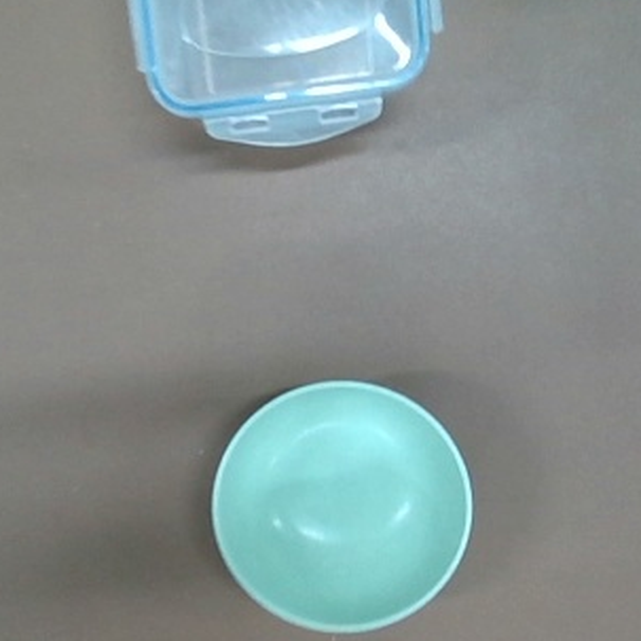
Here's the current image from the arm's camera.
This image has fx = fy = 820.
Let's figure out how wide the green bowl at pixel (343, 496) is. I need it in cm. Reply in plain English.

The span of the green bowl at pixel (343, 496) from edge to edge is 13.6 centimeters.

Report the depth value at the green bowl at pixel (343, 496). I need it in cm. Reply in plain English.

Seen from the camera, the green bowl at pixel (343, 496) lies at a depth of 47.0 centimeters.

